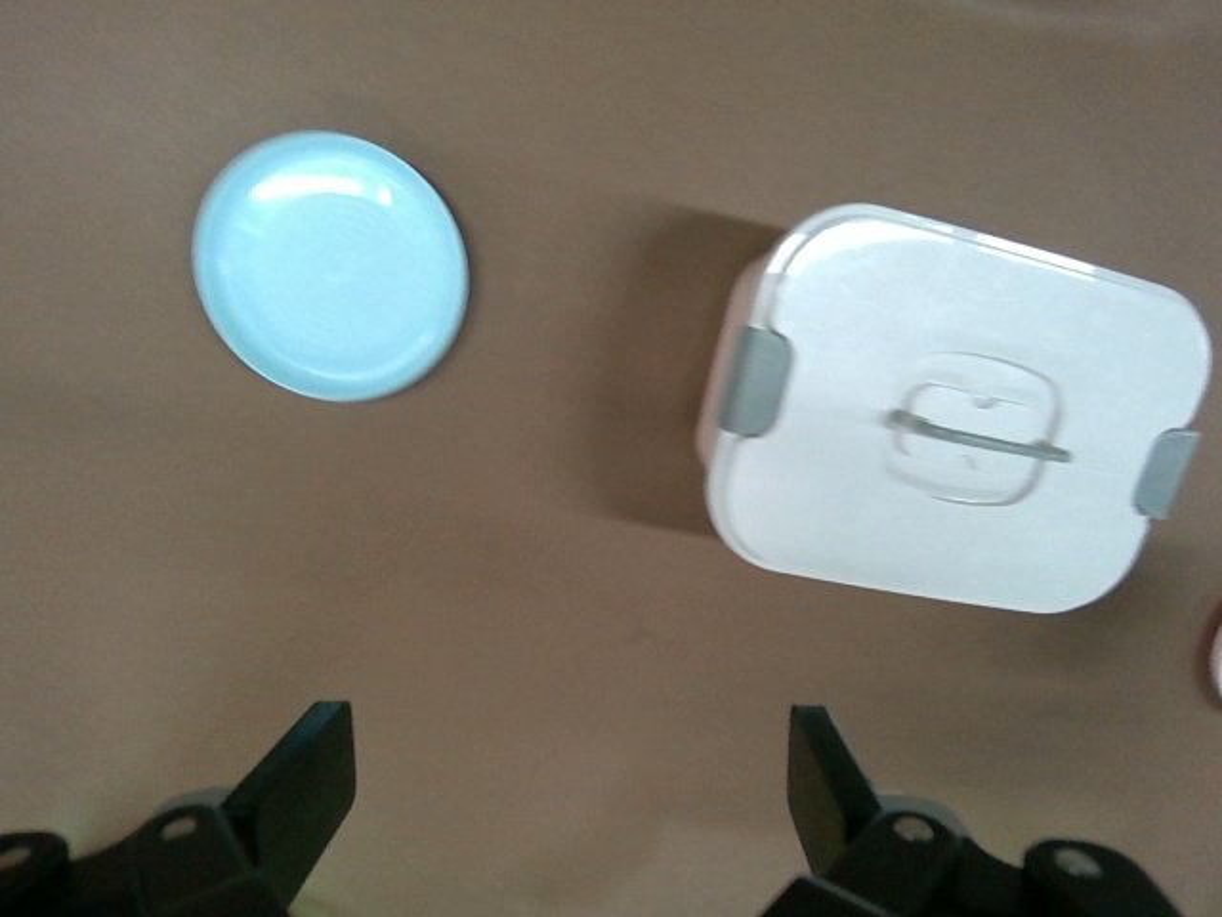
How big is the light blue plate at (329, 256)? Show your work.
Real size ≈ 18.5 cm
Edge pixels: (240, 356), (419, 177)
Size in the image = √((419 − 240)² + (356 − 177)²) = 253 px
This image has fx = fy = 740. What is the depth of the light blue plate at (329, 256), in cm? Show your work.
Depth = focal length × real size / size in the image = 740 × 18.5 / 253 = 54.1 cm
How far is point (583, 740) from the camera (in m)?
0.680
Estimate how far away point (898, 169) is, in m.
0.588
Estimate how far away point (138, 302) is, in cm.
53.2
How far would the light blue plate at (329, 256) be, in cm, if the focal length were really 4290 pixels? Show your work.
Depth = focal length × real size / size in the image = 4290 × 18.5 / 253 = 313.7 cm
